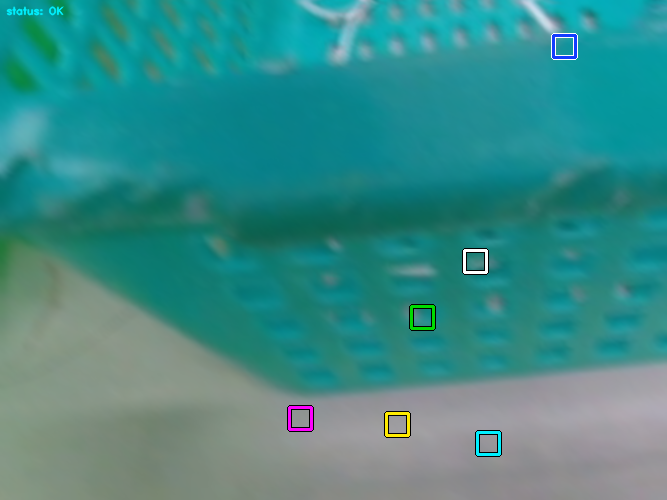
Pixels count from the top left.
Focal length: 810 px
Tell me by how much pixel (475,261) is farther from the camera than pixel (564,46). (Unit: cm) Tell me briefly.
Just about 3.9 centimetres.
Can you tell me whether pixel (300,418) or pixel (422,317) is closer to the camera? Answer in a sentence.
Pixel (422,317) is in front.
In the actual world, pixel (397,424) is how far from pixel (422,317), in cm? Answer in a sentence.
I'd say 4.6 centimetres.
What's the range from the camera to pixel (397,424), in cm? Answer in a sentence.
I'd estimate 15.8 centimetres.
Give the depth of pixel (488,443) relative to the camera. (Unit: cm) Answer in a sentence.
That's 15.2 centimetres.
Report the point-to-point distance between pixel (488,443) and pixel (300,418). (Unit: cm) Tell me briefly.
About 3.8 centimetres.
